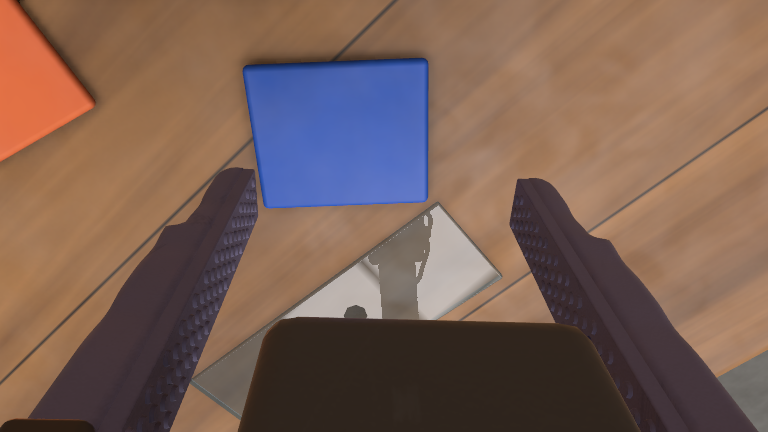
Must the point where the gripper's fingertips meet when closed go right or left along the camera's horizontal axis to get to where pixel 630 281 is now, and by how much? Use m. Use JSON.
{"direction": "right", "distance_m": 0.053}

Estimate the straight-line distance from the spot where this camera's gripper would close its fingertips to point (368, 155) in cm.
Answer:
4.9

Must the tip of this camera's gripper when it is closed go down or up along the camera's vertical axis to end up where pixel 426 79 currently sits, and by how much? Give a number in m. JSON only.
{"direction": "up", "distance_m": 0.046}

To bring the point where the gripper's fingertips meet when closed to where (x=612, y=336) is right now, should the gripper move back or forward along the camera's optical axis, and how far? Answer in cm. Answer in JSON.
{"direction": "back", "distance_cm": 6.8}

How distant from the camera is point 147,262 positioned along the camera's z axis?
114mm

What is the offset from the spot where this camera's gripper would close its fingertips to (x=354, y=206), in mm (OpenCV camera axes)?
(-13, 2, 61)

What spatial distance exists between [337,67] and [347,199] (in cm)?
5.4

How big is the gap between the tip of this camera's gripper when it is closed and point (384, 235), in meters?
0.070

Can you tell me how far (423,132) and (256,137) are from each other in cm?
6.6

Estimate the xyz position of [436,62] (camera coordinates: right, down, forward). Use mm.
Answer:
(20, -58, 202)

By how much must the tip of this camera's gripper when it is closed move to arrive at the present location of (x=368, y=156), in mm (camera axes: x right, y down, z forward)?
(-7, -18, 45)

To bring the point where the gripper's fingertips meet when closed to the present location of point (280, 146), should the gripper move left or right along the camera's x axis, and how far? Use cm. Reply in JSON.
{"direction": "left", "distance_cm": 4.2}

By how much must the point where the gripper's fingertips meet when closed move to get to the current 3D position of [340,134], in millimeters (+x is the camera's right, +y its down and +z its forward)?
(-18, -26, 41)

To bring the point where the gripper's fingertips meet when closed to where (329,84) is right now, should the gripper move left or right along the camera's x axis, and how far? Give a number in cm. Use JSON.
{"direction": "left", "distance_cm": 2.1}

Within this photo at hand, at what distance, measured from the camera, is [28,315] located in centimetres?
25.5

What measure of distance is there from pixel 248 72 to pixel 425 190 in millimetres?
84

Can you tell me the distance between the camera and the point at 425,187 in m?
0.221

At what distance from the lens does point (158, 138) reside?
21.4 cm

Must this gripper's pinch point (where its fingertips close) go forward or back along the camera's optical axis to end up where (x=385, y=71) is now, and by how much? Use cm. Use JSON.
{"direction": "forward", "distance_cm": 3.0}

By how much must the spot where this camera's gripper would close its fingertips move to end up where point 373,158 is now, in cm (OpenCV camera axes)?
(-0.5, -1.7, 4.6)
